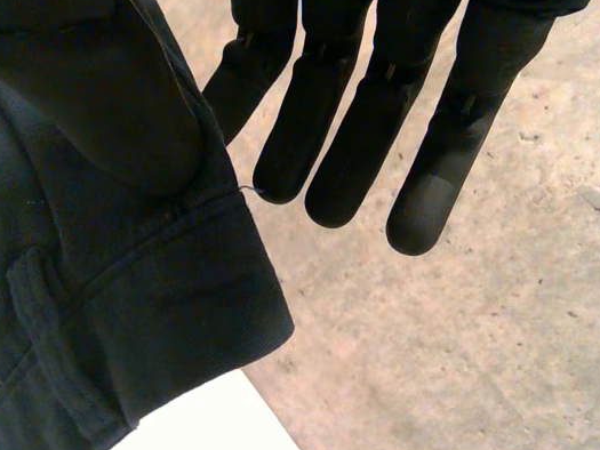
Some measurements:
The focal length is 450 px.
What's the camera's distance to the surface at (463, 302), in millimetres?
It's 658 millimetres away.
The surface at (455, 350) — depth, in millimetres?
Somewhere near 656 millimetres.
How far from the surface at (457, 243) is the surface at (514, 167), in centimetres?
I get 13.1 centimetres.
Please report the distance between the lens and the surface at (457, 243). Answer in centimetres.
The surface at (457, 243) sits about 66.4 centimetres away.
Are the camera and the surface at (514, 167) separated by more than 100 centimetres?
no
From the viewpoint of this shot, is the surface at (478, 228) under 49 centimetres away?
no
